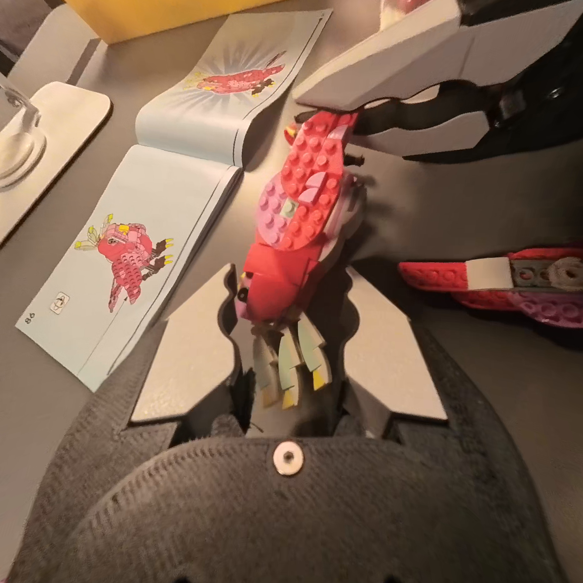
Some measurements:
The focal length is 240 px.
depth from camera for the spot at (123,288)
19.1 cm

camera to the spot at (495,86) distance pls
12.3 cm

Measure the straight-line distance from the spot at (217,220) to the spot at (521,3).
17.9 cm

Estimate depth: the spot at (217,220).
19.3 cm

